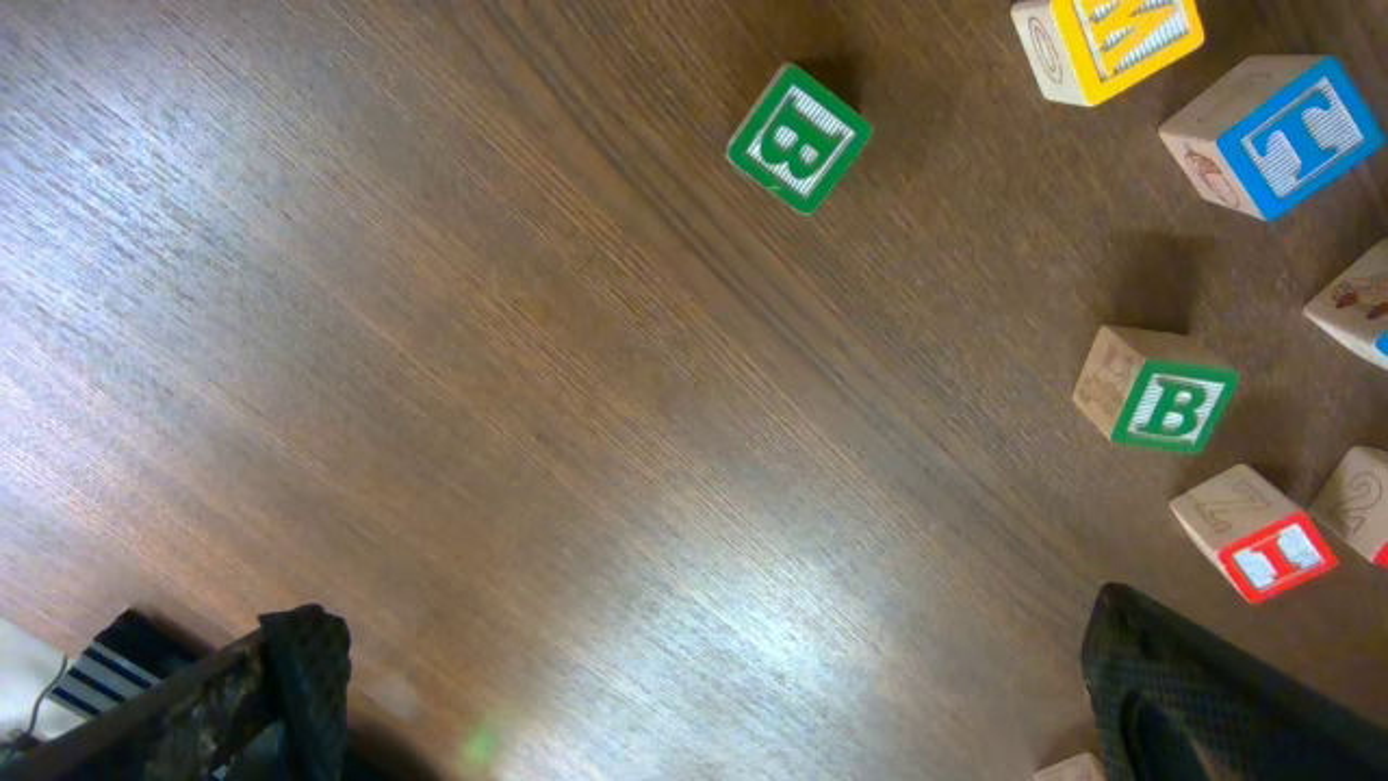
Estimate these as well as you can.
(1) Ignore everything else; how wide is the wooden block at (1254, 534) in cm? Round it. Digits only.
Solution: 3
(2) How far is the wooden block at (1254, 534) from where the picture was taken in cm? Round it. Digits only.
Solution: 24
